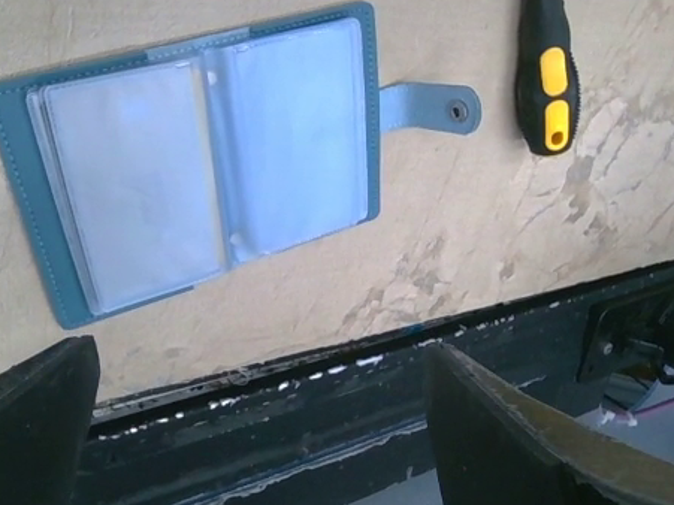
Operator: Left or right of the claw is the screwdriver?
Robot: Right
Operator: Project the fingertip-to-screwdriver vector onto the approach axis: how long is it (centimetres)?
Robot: ~18.9 centimeters
